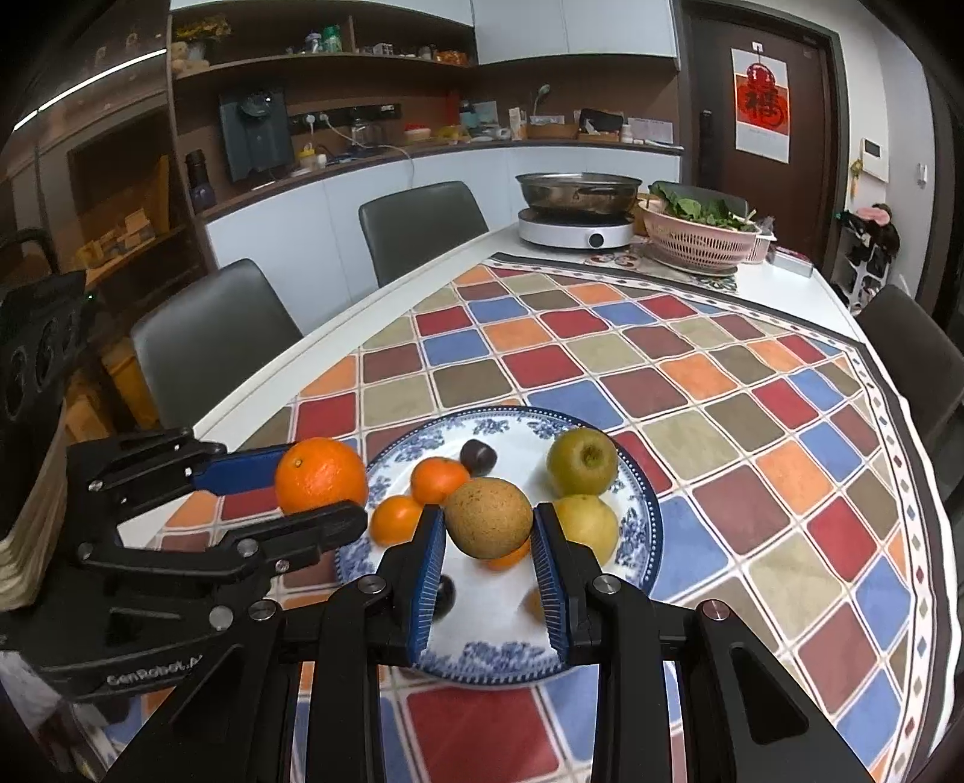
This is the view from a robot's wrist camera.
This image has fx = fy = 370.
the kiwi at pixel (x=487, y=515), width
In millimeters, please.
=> 26 mm, roughly.
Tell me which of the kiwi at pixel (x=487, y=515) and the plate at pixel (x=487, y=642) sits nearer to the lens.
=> I'd say the kiwi.
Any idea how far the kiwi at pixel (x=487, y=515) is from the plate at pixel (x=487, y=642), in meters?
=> ~0.120 m
